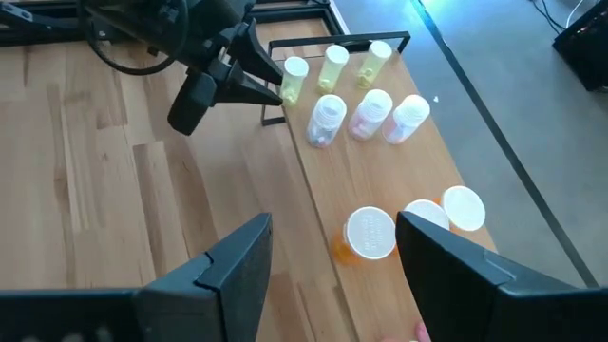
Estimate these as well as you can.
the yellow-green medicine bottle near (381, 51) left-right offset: right 7 cm
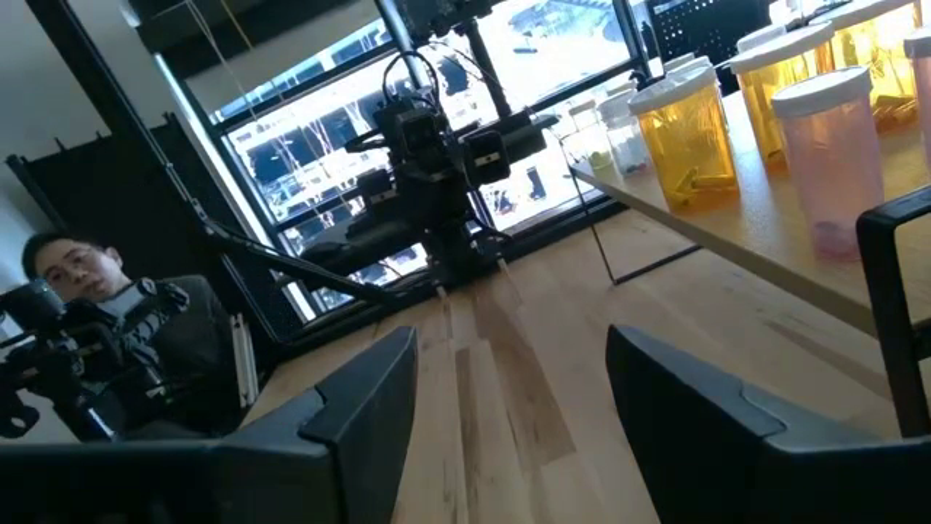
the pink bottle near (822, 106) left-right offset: right 10 cm
